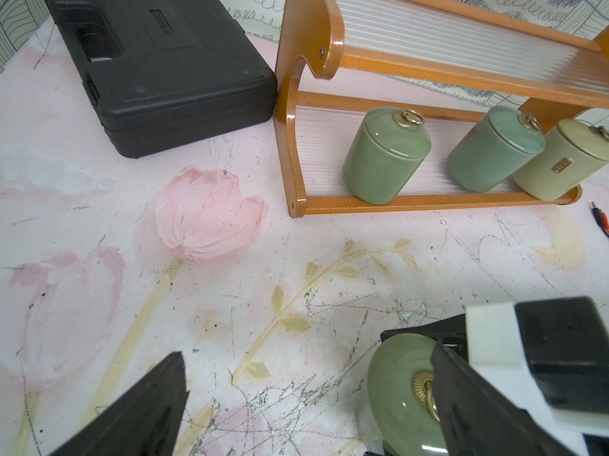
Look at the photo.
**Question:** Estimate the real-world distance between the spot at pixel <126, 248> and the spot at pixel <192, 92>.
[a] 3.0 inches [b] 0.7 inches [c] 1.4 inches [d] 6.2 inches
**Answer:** [d] 6.2 inches

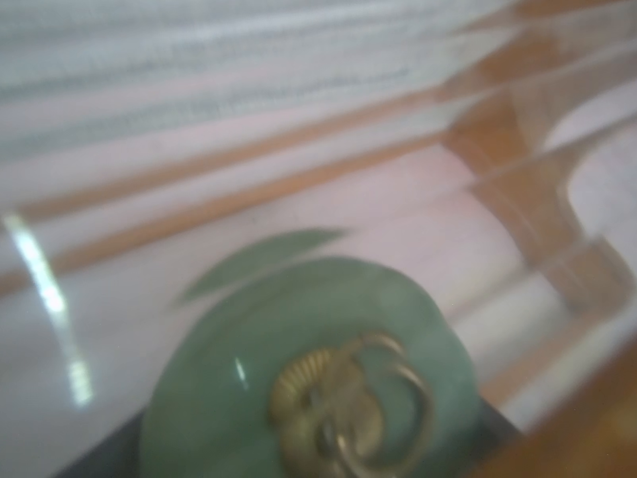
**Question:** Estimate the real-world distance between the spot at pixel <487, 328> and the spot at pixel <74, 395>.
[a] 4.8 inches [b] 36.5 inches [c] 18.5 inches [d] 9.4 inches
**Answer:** [d] 9.4 inches

